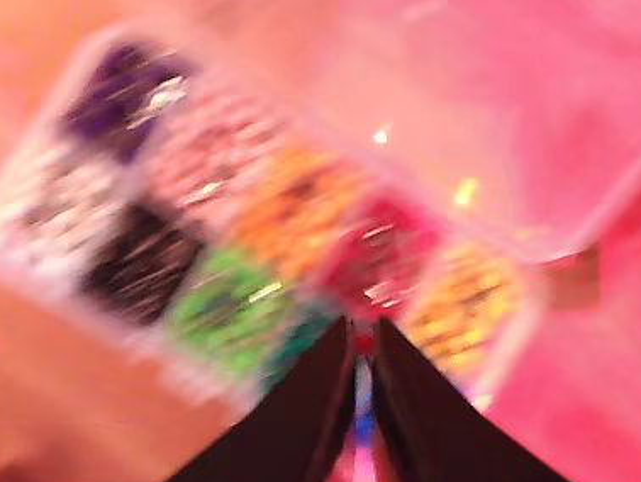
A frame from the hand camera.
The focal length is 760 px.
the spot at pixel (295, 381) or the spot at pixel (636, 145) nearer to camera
the spot at pixel (295, 381)

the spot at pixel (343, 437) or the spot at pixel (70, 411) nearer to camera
the spot at pixel (343, 437)

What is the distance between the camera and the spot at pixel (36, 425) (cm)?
20.2 centimetres

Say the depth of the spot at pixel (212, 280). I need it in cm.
19.0 centimetres

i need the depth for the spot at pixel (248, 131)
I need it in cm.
18.9 centimetres

